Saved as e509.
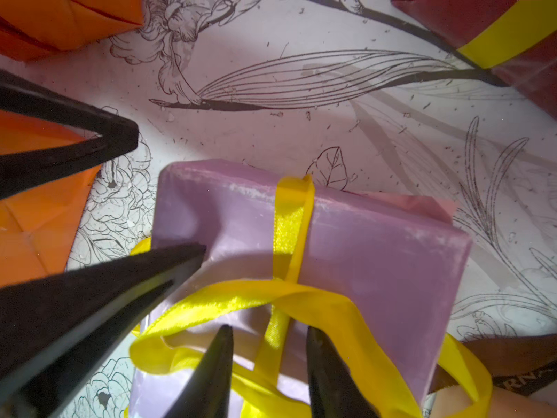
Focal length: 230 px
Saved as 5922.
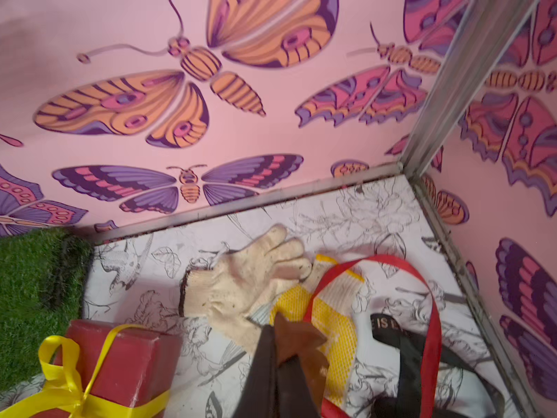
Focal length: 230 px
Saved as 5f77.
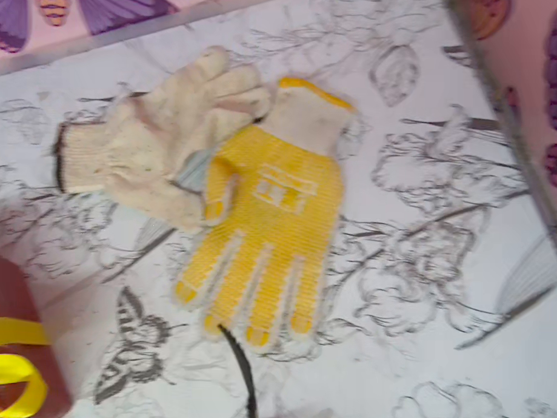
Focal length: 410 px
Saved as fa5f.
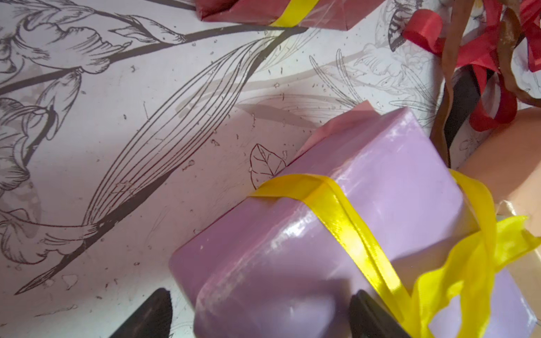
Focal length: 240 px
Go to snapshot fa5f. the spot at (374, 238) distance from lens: 99 millimetres
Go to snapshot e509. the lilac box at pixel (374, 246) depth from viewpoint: 96 millimetres
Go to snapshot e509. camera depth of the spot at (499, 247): 160 millimetres
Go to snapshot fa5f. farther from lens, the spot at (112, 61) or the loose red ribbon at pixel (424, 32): the loose red ribbon at pixel (424, 32)
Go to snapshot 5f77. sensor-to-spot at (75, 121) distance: 407 millimetres
